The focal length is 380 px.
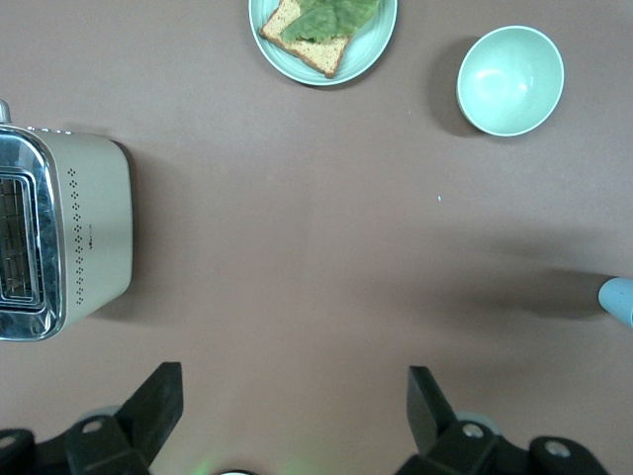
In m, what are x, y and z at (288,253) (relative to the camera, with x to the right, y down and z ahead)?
(-0.049, 0.019, 0.601)

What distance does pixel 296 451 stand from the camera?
0.67 meters

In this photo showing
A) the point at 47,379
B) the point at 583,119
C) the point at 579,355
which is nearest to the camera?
the point at 583,119

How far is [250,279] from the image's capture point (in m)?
0.61

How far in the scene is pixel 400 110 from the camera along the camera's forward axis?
0.55 meters

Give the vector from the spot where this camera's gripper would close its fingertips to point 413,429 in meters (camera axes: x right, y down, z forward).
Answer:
(0.045, 0.007, -0.024)

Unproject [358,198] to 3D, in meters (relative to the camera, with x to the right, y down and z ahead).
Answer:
(0.059, -0.065, 0.580)

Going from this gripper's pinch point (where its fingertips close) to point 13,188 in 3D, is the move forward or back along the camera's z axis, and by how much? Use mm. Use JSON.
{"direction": "forward", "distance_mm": 257}

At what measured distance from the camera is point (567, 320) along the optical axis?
1.983 feet

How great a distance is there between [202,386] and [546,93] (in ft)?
2.25

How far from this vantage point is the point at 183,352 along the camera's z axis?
639 millimetres

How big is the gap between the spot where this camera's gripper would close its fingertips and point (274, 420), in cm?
55.5

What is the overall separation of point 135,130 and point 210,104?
0.400 ft

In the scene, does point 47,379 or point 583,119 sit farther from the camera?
point 47,379

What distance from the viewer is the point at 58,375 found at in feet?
2.15

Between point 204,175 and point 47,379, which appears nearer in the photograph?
point 204,175

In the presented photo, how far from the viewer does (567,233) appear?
57.8 cm

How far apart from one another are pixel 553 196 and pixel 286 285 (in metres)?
0.43

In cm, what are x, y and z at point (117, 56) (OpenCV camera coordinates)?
(-29.5, -26.9, 55.3)

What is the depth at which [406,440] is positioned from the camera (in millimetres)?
656

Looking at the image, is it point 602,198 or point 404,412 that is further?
point 404,412

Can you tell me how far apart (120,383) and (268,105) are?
527 mm

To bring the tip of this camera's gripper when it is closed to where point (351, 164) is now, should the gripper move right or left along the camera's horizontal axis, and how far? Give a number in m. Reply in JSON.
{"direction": "right", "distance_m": 0.058}

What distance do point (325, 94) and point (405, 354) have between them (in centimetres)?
42.5

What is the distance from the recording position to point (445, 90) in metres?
0.55

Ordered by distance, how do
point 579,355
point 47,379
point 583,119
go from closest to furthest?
point 583,119 < point 579,355 < point 47,379

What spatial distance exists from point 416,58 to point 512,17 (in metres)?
0.14
